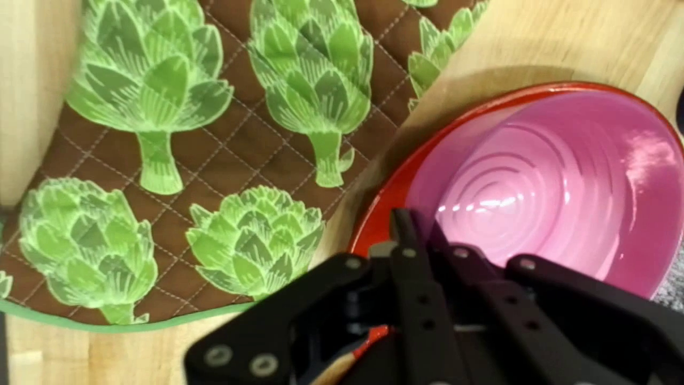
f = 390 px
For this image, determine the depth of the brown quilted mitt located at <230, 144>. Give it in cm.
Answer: 19.2
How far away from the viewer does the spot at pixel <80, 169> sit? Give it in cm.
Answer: 18.2
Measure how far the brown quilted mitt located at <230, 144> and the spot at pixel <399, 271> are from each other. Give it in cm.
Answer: 11.6
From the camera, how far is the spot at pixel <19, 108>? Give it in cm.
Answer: 19.2
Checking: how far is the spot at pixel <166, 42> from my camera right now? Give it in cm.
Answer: 16.7
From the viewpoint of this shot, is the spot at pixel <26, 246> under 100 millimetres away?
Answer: no
